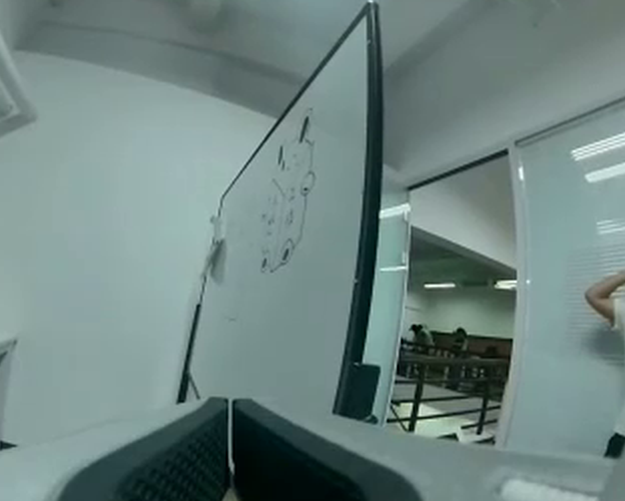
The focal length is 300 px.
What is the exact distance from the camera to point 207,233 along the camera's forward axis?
5.598 feet

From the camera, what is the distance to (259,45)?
2240 mm

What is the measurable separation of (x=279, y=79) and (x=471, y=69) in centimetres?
156.2

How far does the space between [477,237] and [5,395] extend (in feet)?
14.086

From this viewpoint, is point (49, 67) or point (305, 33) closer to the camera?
point (49, 67)

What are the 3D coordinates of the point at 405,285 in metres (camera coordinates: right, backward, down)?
(0.736, -2.427, 0.271)

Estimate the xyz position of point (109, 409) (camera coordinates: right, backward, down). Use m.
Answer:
(-1.069, -1.289, 0.903)

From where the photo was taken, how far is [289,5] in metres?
2.073

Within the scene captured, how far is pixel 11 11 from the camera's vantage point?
98.7 centimetres

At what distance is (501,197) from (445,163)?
1.945m

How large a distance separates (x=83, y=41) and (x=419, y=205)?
3.101 meters

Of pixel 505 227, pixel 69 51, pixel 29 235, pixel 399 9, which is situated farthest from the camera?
pixel 505 227

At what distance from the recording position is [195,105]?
5.861 ft

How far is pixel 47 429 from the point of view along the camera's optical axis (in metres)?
1.089

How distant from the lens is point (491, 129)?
207.1 cm

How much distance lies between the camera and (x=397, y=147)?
2.793 m

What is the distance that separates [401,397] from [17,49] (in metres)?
4.373

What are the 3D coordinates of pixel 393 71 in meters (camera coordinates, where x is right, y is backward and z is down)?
(0.857, -2.784, -1.723)

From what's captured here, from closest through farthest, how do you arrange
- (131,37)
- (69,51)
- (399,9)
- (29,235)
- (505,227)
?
(29,235), (69,51), (131,37), (399,9), (505,227)

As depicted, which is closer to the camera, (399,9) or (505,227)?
(399,9)

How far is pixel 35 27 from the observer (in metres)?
1.290

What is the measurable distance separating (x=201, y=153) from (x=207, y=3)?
4.261ft

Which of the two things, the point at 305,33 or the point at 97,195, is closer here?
the point at 97,195
